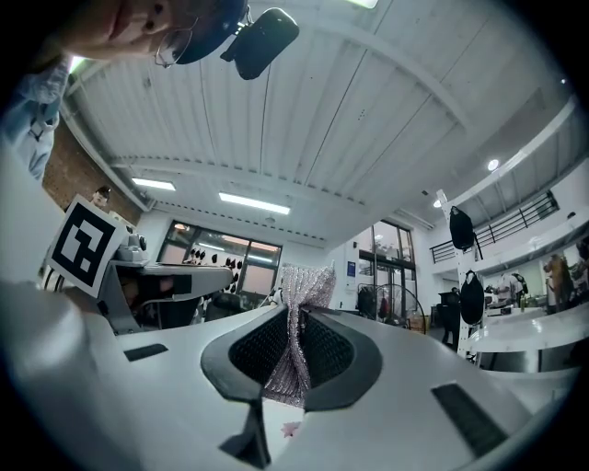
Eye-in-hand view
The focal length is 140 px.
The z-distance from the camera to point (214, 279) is 0.14 m.
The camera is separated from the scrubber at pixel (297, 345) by 0.10 m.
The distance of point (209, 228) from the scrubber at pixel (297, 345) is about 4.38 m.
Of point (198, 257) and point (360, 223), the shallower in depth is point (360, 223).
